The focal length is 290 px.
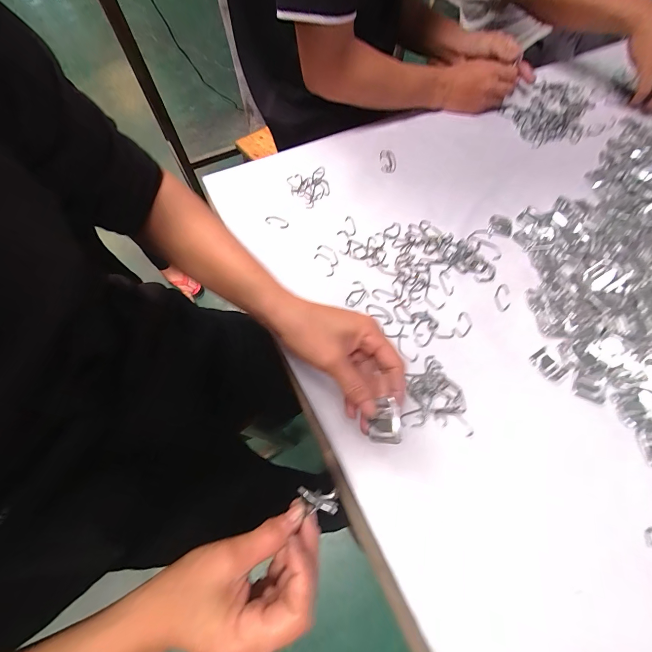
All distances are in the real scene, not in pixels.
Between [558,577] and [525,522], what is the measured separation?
0.043 metres

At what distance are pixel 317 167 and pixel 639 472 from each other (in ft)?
1.785

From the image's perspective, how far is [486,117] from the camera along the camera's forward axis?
53.9cm

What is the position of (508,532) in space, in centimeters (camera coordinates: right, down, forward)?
(16.7, 18.9, 26.8)

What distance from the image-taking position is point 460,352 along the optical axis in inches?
13.31

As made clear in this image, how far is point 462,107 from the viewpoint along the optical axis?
528mm

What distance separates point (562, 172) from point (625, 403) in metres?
0.358

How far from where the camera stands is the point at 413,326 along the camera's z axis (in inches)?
14.00

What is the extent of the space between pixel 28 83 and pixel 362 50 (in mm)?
409

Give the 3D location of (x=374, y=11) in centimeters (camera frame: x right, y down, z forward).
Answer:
(11.5, -74.6, 69.7)

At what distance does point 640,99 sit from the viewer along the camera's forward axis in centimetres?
52.4

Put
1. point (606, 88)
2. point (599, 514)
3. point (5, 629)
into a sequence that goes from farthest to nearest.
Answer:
point (606, 88) → point (599, 514) → point (5, 629)

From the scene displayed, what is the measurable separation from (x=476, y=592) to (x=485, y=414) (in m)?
0.151

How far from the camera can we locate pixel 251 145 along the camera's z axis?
78.0 cm

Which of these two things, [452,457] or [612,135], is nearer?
[452,457]

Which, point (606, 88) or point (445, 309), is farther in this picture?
point (606, 88)

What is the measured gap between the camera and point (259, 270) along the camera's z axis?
0.866ft

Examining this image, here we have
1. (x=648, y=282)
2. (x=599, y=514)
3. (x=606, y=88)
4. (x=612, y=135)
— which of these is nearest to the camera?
(x=599, y=514)

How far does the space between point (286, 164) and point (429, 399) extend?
415 mm

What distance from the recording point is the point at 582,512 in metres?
0.271

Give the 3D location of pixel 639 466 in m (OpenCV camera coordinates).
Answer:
(0.304, 0.137, 0.285)

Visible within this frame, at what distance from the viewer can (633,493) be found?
27.5cm

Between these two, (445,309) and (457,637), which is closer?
(457,637)
